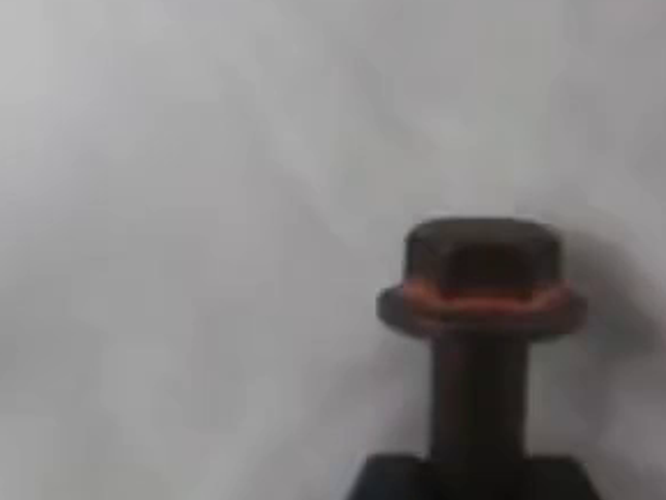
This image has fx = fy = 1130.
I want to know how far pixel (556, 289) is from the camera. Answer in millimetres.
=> I'd say 111 mm.
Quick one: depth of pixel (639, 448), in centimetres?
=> It's 12.5 cm away.
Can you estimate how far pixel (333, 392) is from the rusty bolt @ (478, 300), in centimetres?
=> approx 2.8 cm
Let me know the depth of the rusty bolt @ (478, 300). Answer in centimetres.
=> 10.7 cm from the camera.
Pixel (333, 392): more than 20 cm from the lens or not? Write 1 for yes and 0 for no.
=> 0
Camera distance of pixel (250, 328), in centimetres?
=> Pixel (250, 328) sits about 13.0 cm away.
